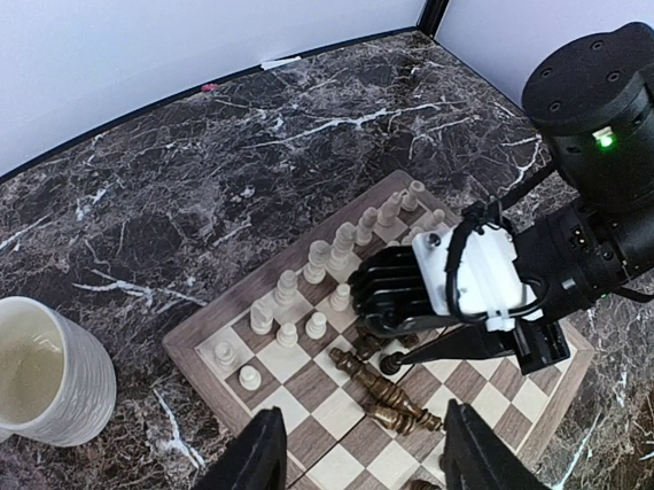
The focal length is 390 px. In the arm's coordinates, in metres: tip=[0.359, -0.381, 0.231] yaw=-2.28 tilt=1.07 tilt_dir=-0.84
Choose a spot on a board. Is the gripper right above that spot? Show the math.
Board: pixel (339, 449)
Where the gripper would land: (300, 451)
Error right in the picture ≈ 0.027 m
Error up in the picture ≈ 0.004 m
Picture right, in the arm's axes = (cos(yaw), sin(yaw)) = (cos(-2.28), sin(-2.28)) = (-0.651, -0.759)
Picture up, in the arm's axes = (-sin(yaw), cos(yaw)) = (0.759, -0.651)
Move = error right × picture right + error up × picture up = 0.027 × (-0.651, -0.759) + 0.004 × (0.759, -0.651) = (-0.015, -0.023) m
Target = tip + move = (0.359, -0.381) + (-0.015, -0.023) = (0.344, -0.404) m
Length of the move = √((-0.015)² + (-0.023)²) = 0.027 m
Lined up (within 0.02 m)? 0.027 ≥ 0.02, so no
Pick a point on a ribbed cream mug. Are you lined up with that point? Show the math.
Ribbed cream mug: pixel (76, 395)
Where the gripper would land: (300, 451)
Error right in the picture ≈ -0.151 m
Error up in the picture ≈ 0.010 m
Picture right, in the arm's axes = (cos(yaw), sin(yaw)) = (cos(-2.28), sin(-2.28)) = (-0.651, -0.759)
Picture up, in the arm's axes = (-sin(yaw), cos(yaw)) = (0.759, -0.651)
Move = error right × picture right + error up × picture up = -0.151 × (-0.651, -0.759) + 0.010 × (0.759, -0.651) = (0.106, 0.108) m
Target = tip + move = (0.359, -0.381) + (0.106, 0.108) = (0.465, -0.273) m
Length of the move = √(0.106² + 0.108²) = 0.151 m
Lined up (within 0.02 m)? 0.151 ≥ 0.02, so no
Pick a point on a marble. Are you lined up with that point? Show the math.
Marble: pixel (130, 228)
Where the gripper would land: (300, 451)
Error right in the picture ≈ -0.174 m
Error up in the picture ≈ 0.178 m
Picture right, in the arm's axes = (cos(yaw), sin(yaw)) = (cos(-2.28), sin(-2.28)) = (-0.651, -0.759)
Picture up, in the arm's axes = (-sin(yaw), cos(yaw)) = (0.759, -0.651)
Move = error right × picture right + error up × picture up = -0.174 × (-0.651, -0.759) + 0.178 × (0.759, -0.651) = (0.248, 0.016) m
Target = tip + move = (0.359, -0.381) + (0.248, 0.016) = (0.607, -0.365) m
Length of the move = √(0.248² + 0.016²) = 0.249 m
Lined up (within 0.02 m)? 0.249 ≥ 0.02, so no
